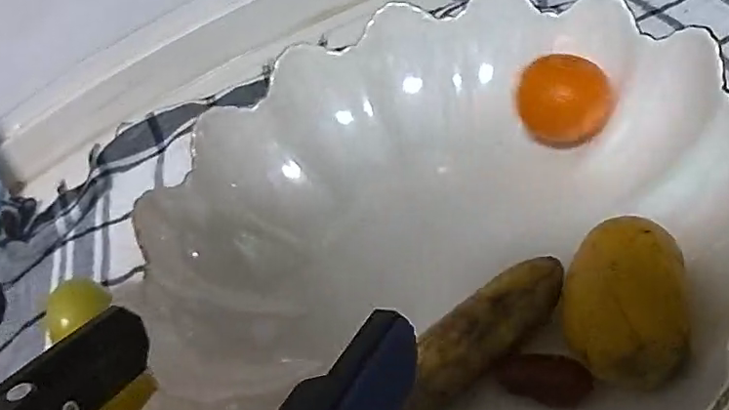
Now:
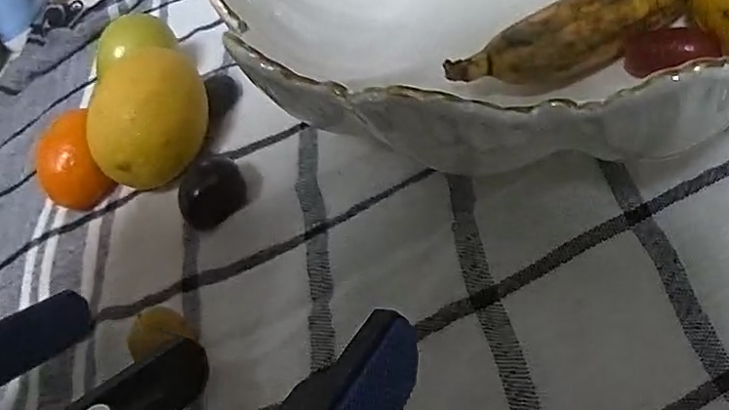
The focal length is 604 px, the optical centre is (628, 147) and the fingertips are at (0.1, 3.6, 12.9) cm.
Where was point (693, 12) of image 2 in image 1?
[562, 330]
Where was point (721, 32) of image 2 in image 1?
[584, 368]
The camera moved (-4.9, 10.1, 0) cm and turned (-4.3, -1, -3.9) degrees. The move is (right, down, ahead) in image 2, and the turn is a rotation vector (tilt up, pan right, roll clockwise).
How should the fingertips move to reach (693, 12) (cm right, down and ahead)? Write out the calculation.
In image 1: (562, 330)
Lens distortion: small
Corrected for the turn = (562, 330) rotated by (4.3, 1, 3.9) degrees = (563, 277)
Parallax in y = 277 - 12 = 265 px
Pixels from centre = 277 - 147 = 130 px
Depth = (focal length * move down - pixels from centre * move ahead) / parallax = (604 * 10.1 - 130 * 0) / 265 = (6100.4 - 0) / 265 = 6100.4 / 265 = 23.0 cm
Right of the camera: about 2.5 cm
Down from the camera: about -5.3 cm
From the fingertips = (right, down, depth) - fingertips = (2.5, -5.3, 23.0) - (0.1, 3.6, 12.9) = (2.4, -8.9, 10.1) cm
Between the fingers? no
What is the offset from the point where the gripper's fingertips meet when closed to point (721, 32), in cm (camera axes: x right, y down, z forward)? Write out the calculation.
In image 1: (584, 368)
Lens distortion: small
Corrected for the turn = (584, 368) rotated by (4.3, 1, 3.9) degrees = (582, 315)
Parallax in y = 315 - 32 = 283 px
Pixels from centre = 315 - 147 = 168 px
Depth = (focal length * move down - pixels from centre * move ahead) / parallax = (604 * 10.1 - 168 * 0) / 283 = (6100.4 - 0) / 283 = 6100.4 / 283 = 21.6 cm
Right of the camera = (x - centre x) * depth / focal length = (721 - 628) * 21.6 / 604 = 3.3 cm
Down from the camera = (y - centre y) * depth / focal length = (32 - 147) * 21.6 / 604 = -4.1 cm
From the fingertips = (right, down, depth) - fingertips = (3.3, -4.1, 21.6) - (0.1, 3.6, 12.9) = (3.2, -7.7, 8.7) cm
Between the fingers? no
